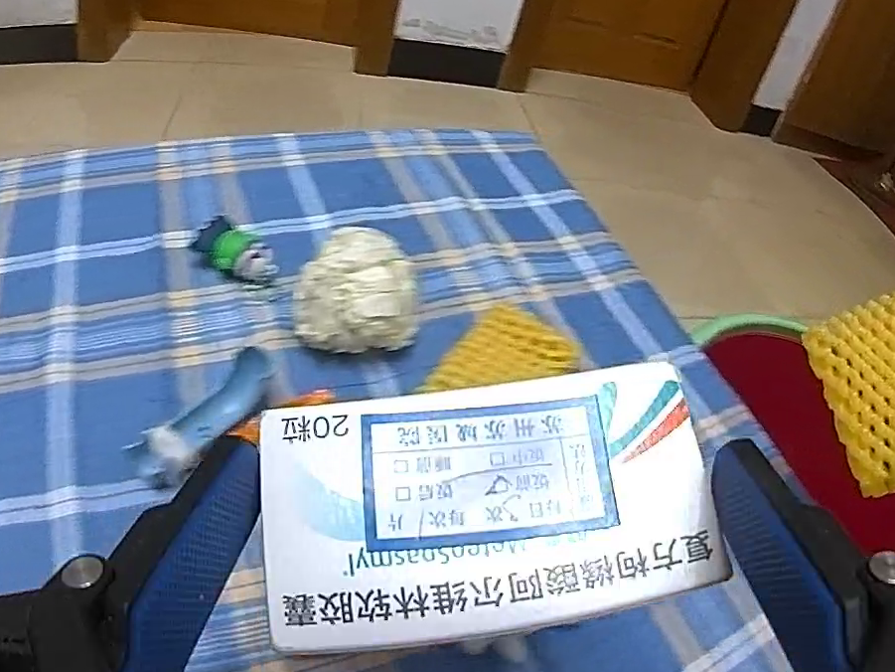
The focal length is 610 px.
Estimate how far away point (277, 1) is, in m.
1.744
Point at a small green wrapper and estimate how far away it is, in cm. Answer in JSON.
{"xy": [230, 254], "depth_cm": 29.5}
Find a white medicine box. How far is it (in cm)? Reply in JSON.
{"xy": [486, 502], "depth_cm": 10.7}
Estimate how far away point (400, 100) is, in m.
1.672
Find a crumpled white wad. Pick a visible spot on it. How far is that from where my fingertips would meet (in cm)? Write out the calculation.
Where the fingertips would meet: at (491, 436), depth: about 13.1 cm
Crumpled white wad: at (357, 303), depth: about 26.0 cm
Ahead = object depth - fingertip depth = 26.0 - 13.1 = 12.9 cm
Right of the fingertips: about -5.8 cm
Down from the fingertips: about -2.3 cm
Distance = sqrt(ahead^2 + right^2 + down^2) = sqrt(12.9^2 + (-5.8)^2 + (-2.3)^2) = 14.3 cm
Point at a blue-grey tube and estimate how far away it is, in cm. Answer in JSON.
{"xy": [212, 414], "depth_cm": 23.0}
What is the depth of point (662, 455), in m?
0.113
